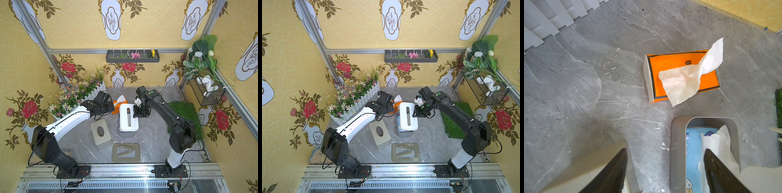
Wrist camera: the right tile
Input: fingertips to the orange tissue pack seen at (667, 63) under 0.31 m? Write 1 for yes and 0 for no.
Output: 1
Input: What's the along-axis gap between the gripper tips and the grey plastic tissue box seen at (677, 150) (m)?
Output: 0.090 m.
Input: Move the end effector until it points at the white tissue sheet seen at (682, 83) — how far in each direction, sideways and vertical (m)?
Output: Right: 0.033 m and up: 0.020 m.
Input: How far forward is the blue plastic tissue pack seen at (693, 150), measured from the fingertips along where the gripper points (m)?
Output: 0.086 m.
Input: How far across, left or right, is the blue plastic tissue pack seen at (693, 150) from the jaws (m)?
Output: Right: 0.061 m.
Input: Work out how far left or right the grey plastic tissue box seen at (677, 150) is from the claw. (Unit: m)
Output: Right: 0.028 m.
